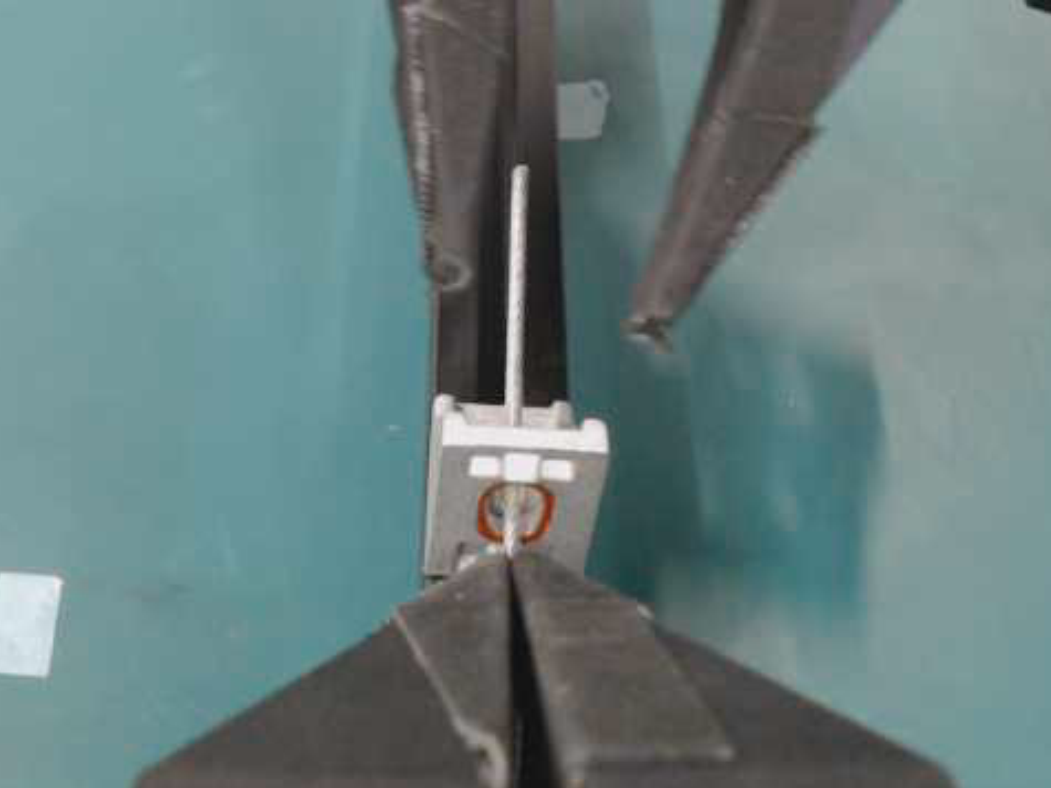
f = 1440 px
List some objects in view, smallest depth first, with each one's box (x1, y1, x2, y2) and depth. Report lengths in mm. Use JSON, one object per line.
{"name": "silver metal block", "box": [423, 394, 608, 578], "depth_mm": 165}
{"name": "white tape piece", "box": [558, 80, 611, 142], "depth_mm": 298}

